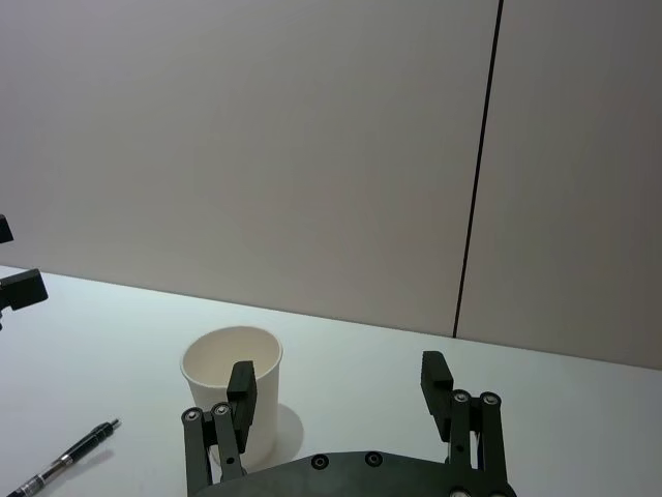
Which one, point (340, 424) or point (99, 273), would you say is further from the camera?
point (99, 273)

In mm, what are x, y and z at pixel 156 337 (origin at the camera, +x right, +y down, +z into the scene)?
(-242, 123, 567)

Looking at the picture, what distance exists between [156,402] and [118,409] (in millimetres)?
41

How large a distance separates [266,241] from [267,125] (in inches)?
6.49

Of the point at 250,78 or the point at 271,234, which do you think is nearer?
the point at 250,78

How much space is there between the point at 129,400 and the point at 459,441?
451 mm

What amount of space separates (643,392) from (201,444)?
1.744 feet

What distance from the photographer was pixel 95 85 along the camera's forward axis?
1.829 feet

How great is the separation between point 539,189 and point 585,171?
4.7 cm

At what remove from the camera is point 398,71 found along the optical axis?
448 mm

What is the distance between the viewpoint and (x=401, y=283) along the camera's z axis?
21.75 inches

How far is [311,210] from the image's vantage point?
0.550 metres

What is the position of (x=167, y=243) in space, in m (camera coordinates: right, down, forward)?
(-0.259, -0.008, 0.647)

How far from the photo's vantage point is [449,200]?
488 mm

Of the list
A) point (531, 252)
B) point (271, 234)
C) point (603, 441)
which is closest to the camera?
point (603, 441)

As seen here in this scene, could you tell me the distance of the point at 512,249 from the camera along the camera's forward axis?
488 mm

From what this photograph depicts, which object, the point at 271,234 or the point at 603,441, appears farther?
the point at 271,234

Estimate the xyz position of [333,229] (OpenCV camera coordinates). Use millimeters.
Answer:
(5, -26, 552)

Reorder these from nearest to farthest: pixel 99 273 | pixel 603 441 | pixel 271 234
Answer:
pixel 603 441 < pixel 271 234 < pixel 99 273

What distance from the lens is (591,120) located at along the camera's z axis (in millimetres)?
406

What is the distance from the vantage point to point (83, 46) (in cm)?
53.8

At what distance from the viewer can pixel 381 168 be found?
498 mm

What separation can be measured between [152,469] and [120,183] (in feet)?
1.354
